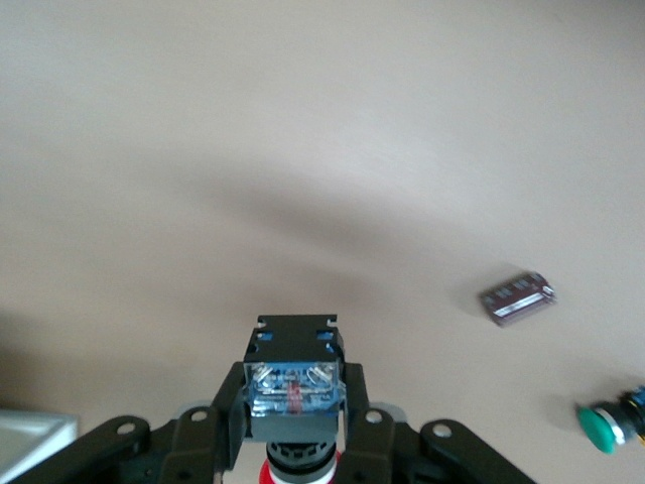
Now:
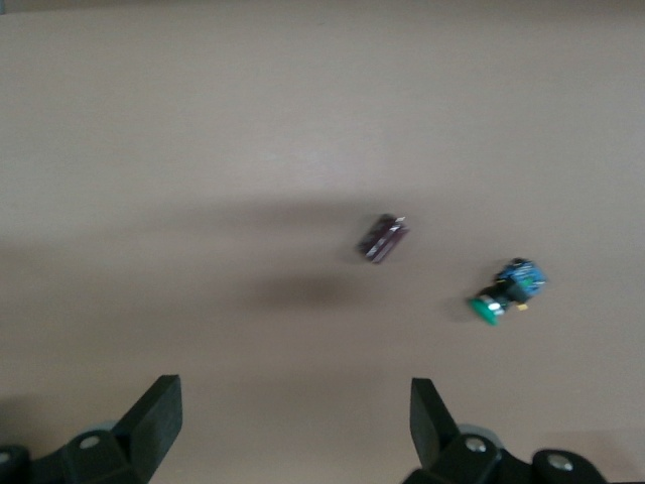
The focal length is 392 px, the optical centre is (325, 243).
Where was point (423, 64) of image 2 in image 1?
out of view
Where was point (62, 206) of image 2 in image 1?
[166, 113]
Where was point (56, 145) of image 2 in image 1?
[189, 41]
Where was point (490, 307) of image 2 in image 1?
[612, 429]
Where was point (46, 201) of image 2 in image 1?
[150, 100]
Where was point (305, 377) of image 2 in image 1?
hidden
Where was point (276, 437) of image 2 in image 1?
hidden
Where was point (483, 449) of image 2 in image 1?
on the gripper
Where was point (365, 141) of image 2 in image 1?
[546, 179]
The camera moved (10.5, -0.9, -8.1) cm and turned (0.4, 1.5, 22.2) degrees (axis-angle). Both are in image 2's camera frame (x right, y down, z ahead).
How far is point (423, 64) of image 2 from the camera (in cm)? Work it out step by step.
In image 1: out of view, so can't triangulate
Depth by eye ≈ 41.0 cm
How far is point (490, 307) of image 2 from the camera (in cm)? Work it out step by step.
In image 1: (612, 429)
Lens distortion: small
With the camera's turn undone = (612, 429) rotated by (-0.4, -1.5, -22.2) degrees = (646, 310)
Disparity in x = 646 - 490 = 156 px
Pixels from centre = 646 - 325 = 321 px
Depth = (focal length * move right - pixels from centre * move ahead) / disparity = (392 * 10.5 - 321 * (-8.1)) / 156 = (4116 - (-2600.1)) / 156 = 6716.1 / 156 = 43.1 cm
